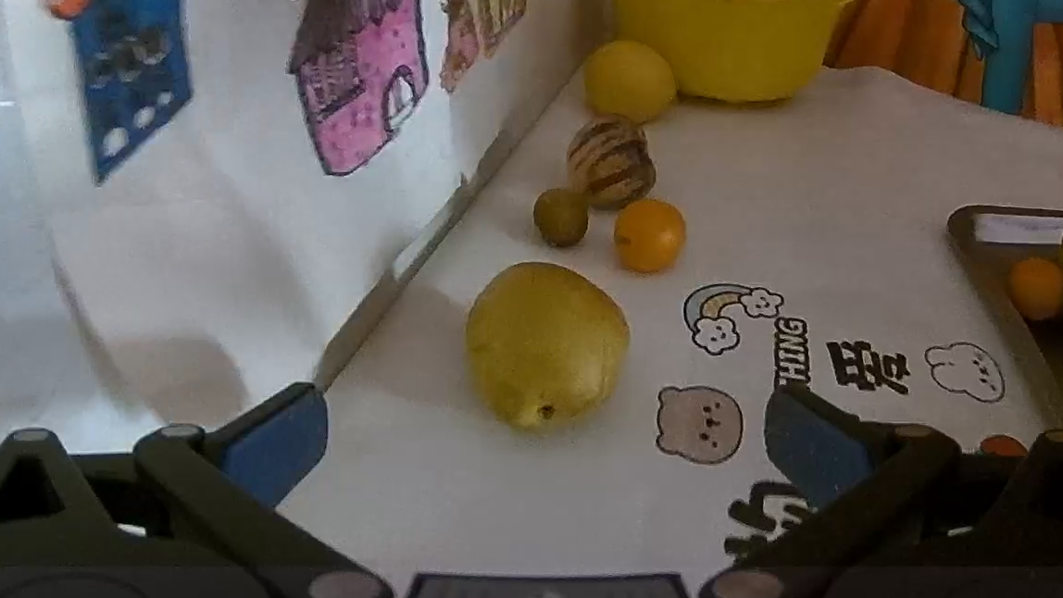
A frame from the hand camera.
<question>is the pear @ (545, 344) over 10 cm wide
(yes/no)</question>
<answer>no</answer>
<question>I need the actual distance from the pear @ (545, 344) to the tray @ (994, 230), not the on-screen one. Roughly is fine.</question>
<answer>It comes to 31 cm.</answer>
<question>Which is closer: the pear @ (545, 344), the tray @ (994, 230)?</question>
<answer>Should be the pear.</answer>
